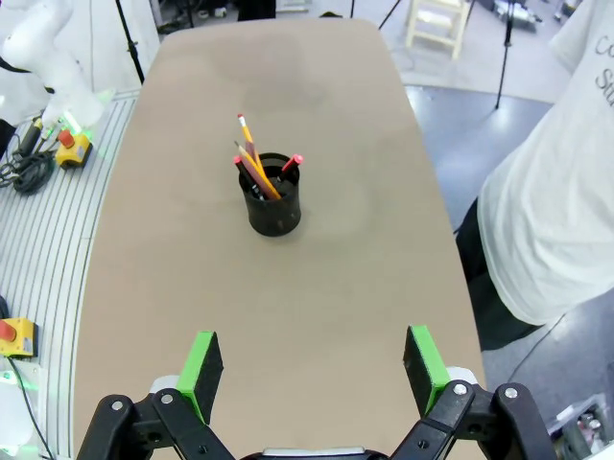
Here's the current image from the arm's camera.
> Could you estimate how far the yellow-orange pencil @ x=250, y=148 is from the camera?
0.457 m
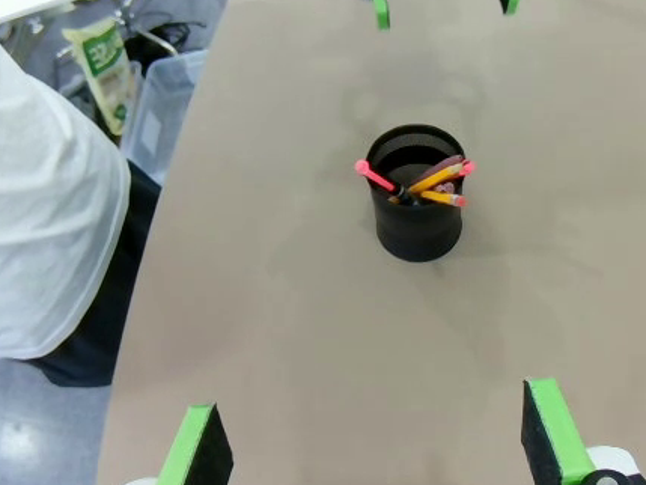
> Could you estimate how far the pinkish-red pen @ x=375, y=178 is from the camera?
0.423 m
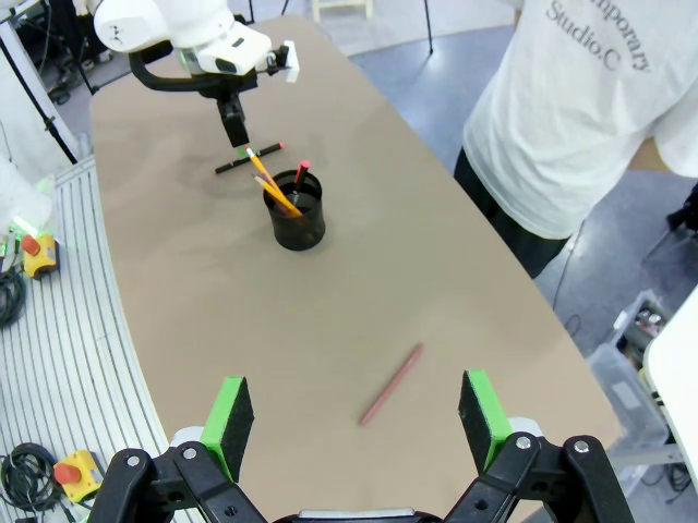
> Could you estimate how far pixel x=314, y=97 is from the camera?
0.758 m
